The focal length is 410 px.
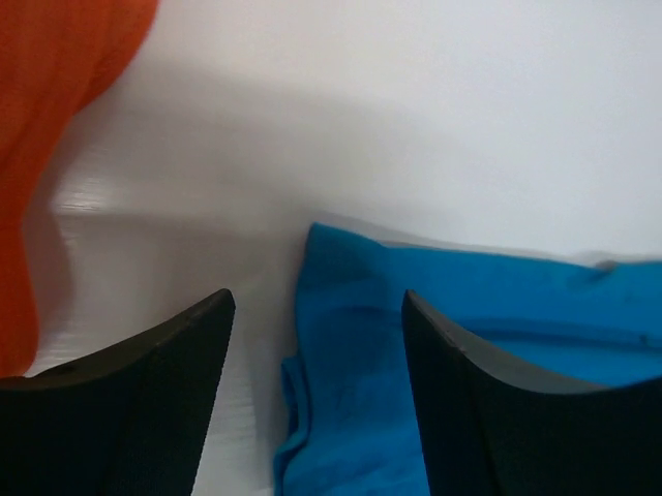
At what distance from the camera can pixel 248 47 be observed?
5.63 inches

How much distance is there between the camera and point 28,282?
12.6 cm

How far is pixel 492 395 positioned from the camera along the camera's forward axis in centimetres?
6.5

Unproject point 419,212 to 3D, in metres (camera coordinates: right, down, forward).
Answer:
(0.039, -0.018, 0.182)

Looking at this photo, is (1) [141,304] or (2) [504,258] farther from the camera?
(2) [504,258]

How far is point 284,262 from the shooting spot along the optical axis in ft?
0.524

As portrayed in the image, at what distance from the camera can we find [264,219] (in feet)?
0.506

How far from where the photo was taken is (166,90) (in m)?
0.134

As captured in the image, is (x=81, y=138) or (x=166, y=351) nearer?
(x=166, y=351)

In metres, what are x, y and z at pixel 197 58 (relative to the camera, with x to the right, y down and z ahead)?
(-0.045, -0.066, 0.137)

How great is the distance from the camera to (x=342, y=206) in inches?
6.54

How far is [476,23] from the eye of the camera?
0.179m

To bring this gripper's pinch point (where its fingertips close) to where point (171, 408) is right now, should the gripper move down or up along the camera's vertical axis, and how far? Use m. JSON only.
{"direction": "down", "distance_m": 0.020}

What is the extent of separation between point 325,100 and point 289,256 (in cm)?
6.2

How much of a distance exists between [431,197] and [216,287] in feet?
0.332

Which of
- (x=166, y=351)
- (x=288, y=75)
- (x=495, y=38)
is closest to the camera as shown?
(x=166, y=351)

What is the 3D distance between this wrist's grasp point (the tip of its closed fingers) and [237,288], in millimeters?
30

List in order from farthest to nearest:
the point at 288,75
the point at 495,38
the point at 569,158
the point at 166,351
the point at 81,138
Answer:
the point at 569,158
the point at 495,38
the point at 288,75
the point at 81,138
the point at 166,351

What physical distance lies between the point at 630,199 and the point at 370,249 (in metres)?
0.180

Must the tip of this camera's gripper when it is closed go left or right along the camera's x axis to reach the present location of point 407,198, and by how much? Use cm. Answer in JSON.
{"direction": "right", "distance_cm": 3.9}

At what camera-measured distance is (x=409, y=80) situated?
17.0 centimetres

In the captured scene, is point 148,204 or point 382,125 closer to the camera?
point 148,204

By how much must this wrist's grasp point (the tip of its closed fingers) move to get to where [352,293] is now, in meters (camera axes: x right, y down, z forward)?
(0.015, 0.001, 0.019)

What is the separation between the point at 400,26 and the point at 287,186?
0.082m

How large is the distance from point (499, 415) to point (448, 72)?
0.514 ft

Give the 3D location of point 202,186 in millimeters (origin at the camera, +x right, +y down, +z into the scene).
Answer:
(-46, -23, 143)

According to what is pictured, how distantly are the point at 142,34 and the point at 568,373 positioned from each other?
251 millimetres
